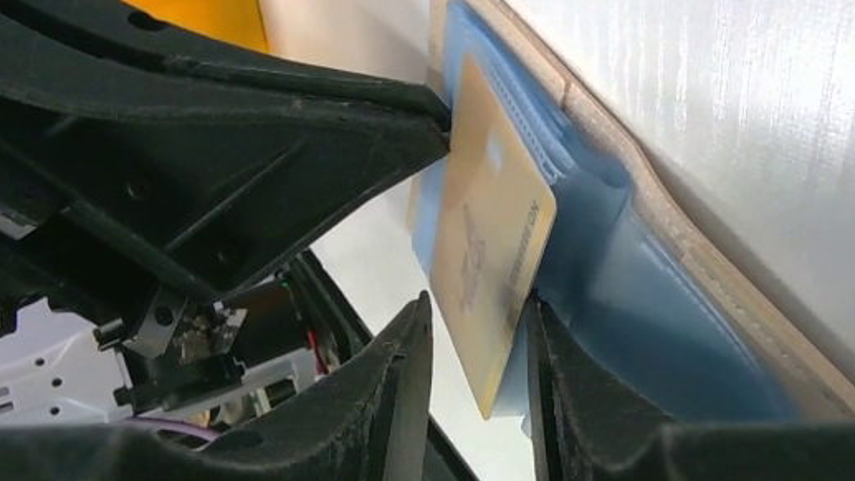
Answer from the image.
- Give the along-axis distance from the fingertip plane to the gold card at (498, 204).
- 17 mm.
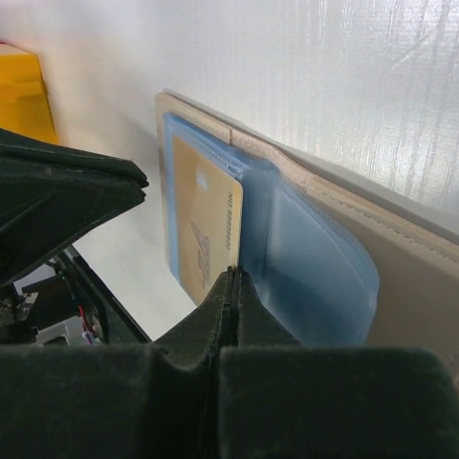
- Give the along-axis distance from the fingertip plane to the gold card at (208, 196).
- 23 mm.
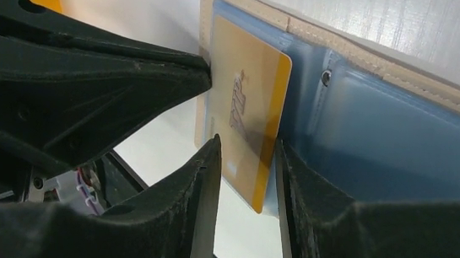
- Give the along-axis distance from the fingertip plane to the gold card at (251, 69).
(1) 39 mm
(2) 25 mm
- (2) 25 mm
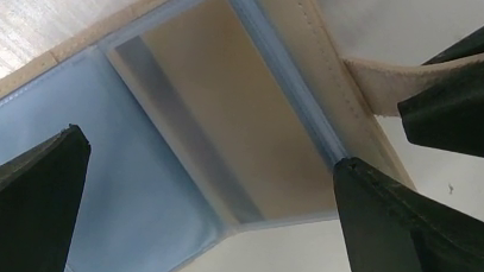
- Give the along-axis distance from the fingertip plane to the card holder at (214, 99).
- 19 mm.
